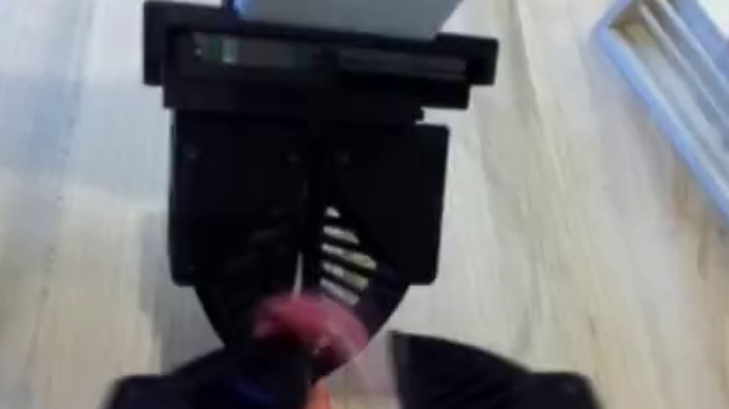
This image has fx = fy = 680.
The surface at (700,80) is 3.0 centimeters above the table.
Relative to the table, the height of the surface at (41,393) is 0.0 centimeters.
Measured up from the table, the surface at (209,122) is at 14.2 centimeters.
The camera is 30.4 centimeters above the table.
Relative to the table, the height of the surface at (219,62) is 16.0 centimeters.
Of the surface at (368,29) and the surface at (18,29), the surface at (18,29) is lower.
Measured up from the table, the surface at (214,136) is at 14.0 centimeters.
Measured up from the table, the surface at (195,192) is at 12.9 centimeters.
